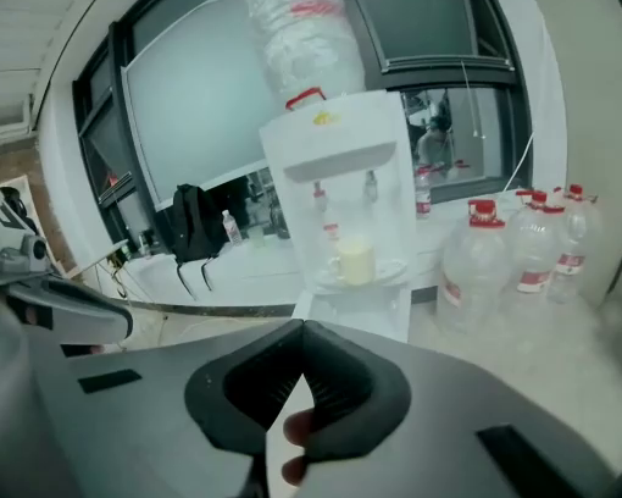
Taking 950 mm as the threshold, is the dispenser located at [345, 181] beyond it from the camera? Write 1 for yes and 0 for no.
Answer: 0
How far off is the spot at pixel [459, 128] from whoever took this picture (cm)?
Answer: 78.0 cm
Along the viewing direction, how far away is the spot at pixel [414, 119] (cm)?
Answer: 78.8 cm
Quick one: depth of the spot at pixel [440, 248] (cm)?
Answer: 70.6 cm
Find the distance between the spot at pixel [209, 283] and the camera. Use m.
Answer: 0.988 m
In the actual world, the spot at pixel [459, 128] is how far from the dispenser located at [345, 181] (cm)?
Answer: 103.0 cm
